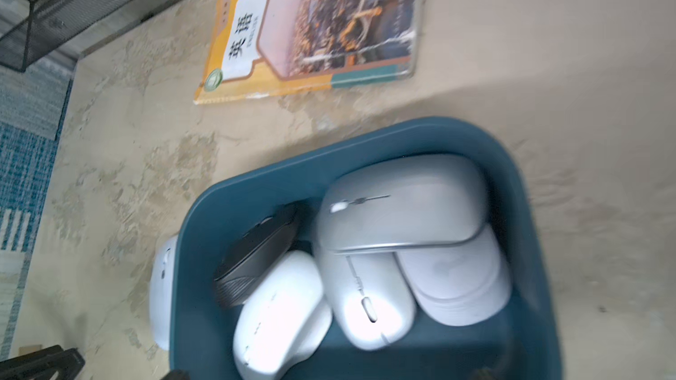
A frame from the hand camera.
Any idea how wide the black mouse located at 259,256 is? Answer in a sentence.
My estimate is 3.5 centimeters.
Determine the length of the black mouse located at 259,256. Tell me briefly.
around 9.4 centimeters
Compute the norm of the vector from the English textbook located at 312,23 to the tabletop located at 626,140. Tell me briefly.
26.6 centimeters
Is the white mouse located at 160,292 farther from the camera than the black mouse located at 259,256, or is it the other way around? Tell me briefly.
Farther: the white mouse
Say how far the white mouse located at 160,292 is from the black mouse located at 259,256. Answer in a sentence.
I get 14.9 centimeters.
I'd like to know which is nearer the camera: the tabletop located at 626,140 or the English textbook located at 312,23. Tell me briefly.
The tabletop, I think.
